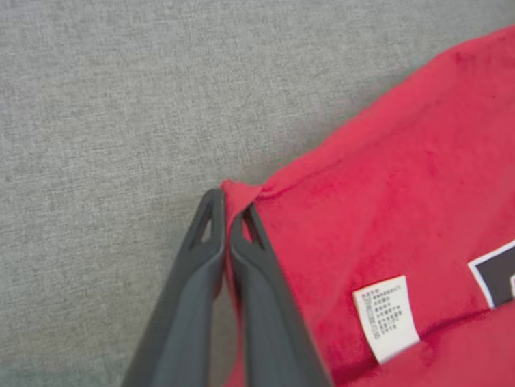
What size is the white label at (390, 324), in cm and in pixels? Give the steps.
Actual size ≈ 3.2 cm
Edge pixels: (378, 283), (399, 352)
Size in pixels = √((399 - 378)² + (352 - 283)²) = 72 px
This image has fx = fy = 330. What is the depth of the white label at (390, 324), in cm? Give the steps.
Depth = focal length · actual size / size in pixels = 330 · 3.2 / 72 = 14.7 cm
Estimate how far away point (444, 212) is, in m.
0.17
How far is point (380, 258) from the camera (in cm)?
15.7
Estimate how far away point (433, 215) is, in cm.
16.6
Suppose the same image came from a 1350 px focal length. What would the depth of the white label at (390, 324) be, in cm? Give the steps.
Depth = focal length · actual size / size in pixels = 1350 · 3.2 / 72 = 60.0 cm
